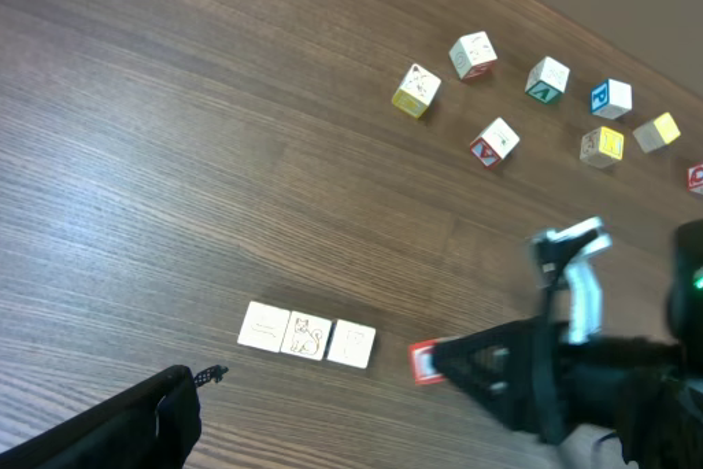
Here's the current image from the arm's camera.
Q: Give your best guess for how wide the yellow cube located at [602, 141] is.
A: 1.7 in.
